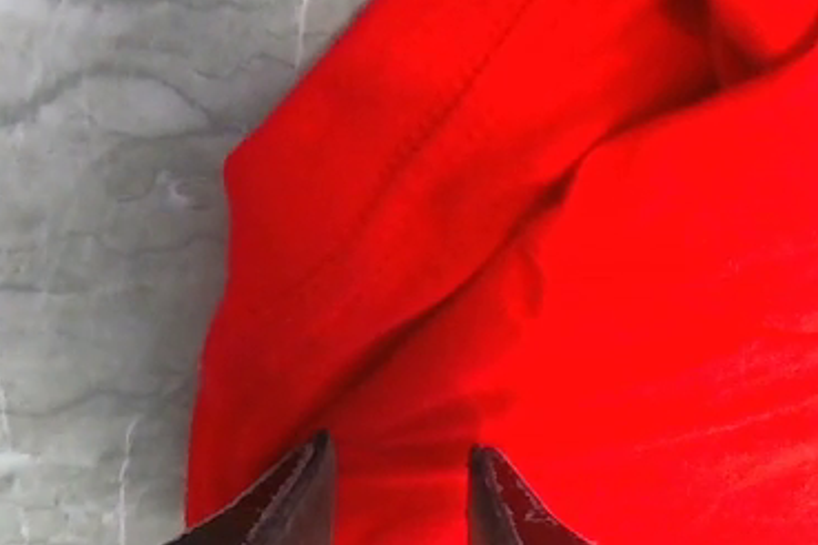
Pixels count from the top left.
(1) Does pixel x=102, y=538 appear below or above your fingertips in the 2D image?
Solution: Pixel x=102, y=538 appears below the fingertips in the 2D image.
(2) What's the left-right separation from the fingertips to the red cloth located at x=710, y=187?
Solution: Close to 5.3 centimetres right.
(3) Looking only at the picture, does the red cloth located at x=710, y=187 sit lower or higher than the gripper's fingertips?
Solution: The red cloth located at x=710, y=187 is higher in the picture.
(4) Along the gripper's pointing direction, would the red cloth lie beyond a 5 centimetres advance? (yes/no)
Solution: No
